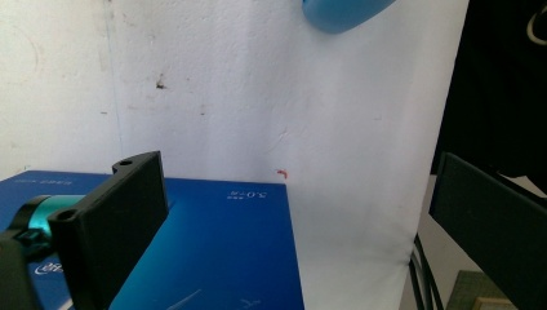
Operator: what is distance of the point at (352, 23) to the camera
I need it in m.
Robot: approx. 0.185 m
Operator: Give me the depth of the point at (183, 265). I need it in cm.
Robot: approx. 15.9 cm
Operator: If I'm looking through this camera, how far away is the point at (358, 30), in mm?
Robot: approx. 235 mm
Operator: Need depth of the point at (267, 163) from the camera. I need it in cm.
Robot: approx. 26.8 cm
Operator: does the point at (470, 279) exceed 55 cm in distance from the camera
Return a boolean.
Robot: true
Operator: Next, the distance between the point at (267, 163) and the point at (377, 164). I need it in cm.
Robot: approx. 10.6 cm
